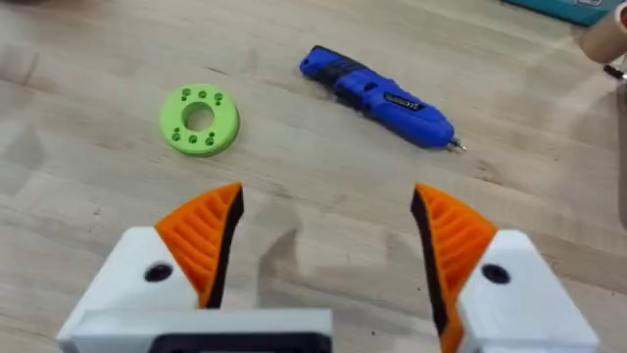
gripper aperture needed for the screwdriver? 5.4 centimetres
What is the distance between the camera and the screwdriver? 43.5 centimetres
What's the span of the screwdriver along its longest direction? 23.3 centimetres
